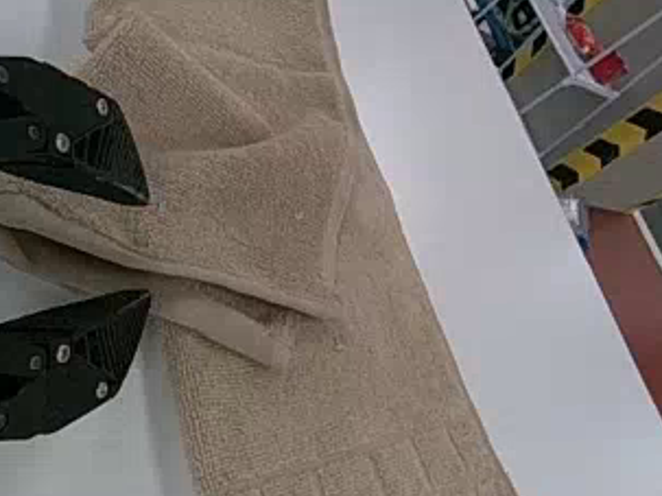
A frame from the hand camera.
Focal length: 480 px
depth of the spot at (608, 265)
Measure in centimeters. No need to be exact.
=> 228 centimeters.
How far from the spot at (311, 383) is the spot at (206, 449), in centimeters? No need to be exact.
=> 6 centimeters.
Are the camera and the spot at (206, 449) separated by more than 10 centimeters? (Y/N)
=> Y.
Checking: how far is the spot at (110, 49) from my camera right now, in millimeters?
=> 244 millimeters.
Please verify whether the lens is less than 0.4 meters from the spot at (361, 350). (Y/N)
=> Y.
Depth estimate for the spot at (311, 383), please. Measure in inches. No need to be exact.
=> 9 inches.
